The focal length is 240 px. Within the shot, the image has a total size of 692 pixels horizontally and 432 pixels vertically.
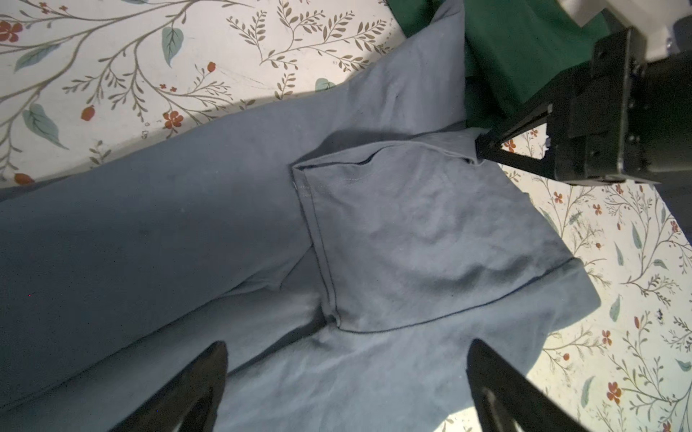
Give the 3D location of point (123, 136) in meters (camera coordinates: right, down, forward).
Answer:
(-0.149, -0.049, 0.162)

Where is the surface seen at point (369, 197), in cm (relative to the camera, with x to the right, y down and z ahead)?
(1.8, -1.4, 18.9)

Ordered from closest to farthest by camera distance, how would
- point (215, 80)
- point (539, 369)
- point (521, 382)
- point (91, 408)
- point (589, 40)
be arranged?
point (521, 382) → point (91, 408) → point (215, 80) → point (539, 369) → point (589, 40)

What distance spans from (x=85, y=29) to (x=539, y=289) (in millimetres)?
391

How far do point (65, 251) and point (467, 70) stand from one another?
1.084 ft

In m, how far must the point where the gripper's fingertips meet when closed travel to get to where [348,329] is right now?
0.06

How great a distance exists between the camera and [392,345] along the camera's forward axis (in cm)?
16.5

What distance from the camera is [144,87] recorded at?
0.564ft

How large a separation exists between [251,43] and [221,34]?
0.91 inches

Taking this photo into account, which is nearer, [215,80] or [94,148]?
[94,148]

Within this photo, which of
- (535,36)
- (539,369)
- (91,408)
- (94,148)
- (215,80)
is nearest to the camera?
(91,408)

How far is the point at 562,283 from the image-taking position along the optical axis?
0.21 meters

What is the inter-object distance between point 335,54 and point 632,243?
0.40 metres

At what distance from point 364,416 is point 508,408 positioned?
0.399ft

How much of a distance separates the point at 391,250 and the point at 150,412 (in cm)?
15.5

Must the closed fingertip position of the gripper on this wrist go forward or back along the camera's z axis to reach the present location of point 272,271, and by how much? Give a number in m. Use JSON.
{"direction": "forward", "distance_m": 0.067}

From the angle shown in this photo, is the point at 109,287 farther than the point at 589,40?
No

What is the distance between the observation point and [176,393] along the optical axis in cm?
6.8

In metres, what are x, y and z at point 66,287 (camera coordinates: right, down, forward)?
(-0.152, 0.036, 0.132)

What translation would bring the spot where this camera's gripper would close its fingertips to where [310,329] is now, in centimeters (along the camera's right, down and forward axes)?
(-2.4, 2.1, 7.1)

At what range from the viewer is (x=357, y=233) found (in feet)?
0.61

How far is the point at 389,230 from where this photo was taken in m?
0.19

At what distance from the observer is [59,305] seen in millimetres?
130

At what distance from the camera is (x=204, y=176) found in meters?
0.16

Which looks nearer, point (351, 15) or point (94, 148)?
point (94, 148)

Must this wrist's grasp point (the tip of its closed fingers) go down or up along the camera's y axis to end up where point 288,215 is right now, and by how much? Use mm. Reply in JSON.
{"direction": "up", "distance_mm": 52}

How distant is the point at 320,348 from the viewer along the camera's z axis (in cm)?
15.4
